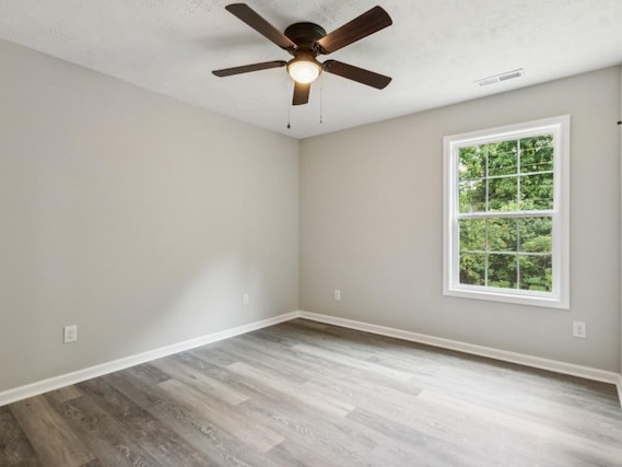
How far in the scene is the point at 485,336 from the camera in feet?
11.1

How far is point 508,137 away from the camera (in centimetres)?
330

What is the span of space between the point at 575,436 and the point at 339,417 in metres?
1.38

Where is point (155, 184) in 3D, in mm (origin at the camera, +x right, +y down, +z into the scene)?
(-1471, -466, 3297)

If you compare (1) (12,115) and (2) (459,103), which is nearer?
(1) (12,115)

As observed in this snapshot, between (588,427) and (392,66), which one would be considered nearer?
(588,427)

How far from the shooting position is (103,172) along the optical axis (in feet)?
9.61

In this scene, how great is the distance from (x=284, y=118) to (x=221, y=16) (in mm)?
1907

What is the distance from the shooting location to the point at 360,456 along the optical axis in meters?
1.87

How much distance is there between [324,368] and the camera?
3.08 metres

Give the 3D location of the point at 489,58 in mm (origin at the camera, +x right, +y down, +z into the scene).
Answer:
(1340, -1315, 2638)

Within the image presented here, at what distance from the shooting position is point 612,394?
257cm

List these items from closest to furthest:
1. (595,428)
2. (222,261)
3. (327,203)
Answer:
(595,428) → (222,261) → (327,203)

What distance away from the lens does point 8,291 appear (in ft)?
7.99

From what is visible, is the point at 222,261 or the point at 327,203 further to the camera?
the point at 327,203

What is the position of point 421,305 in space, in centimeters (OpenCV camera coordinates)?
(120, 78, 379)

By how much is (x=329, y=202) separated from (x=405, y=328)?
1797mm

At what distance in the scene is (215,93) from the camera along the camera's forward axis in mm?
3315

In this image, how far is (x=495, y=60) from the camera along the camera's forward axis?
2669mm

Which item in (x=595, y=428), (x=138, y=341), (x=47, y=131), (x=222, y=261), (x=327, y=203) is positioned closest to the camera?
(x=595, y=428)

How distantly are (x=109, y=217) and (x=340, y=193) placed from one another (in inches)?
102

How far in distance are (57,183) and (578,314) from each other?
170 inches

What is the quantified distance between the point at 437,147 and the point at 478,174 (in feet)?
1.62
